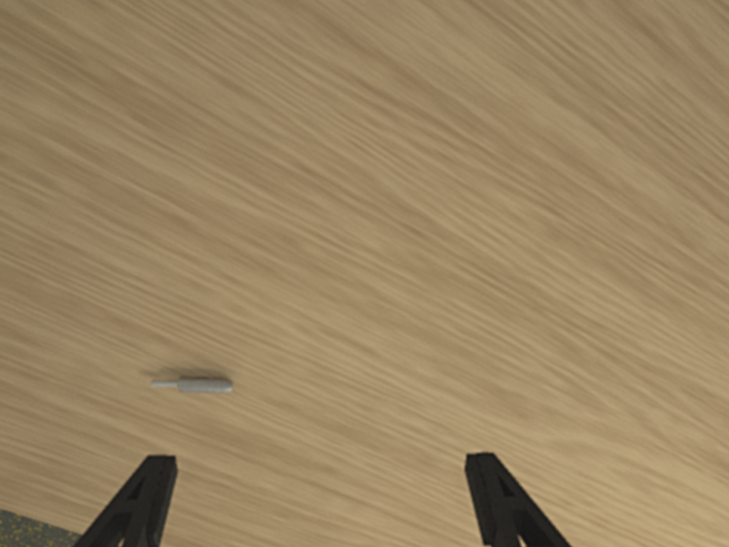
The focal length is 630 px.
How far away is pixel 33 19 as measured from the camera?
0.917 ft

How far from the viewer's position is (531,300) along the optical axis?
0.400m

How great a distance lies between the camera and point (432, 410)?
1.465 feet

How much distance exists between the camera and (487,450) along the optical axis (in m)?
0.475

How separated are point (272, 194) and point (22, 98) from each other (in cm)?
13.2

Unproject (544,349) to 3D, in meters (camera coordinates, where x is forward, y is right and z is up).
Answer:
(0.424, 0.118, -0.050)

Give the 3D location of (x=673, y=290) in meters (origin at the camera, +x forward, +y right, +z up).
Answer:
(0.406, 0.192, -0.010)

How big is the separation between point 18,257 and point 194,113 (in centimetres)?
13.7

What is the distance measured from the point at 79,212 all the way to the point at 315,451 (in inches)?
9.31

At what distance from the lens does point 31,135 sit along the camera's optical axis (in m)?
0.309

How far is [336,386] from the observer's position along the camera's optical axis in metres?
0.426

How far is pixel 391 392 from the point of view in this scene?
433mm

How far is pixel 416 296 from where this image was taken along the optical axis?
390 mm

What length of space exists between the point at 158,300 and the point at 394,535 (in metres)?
0.288
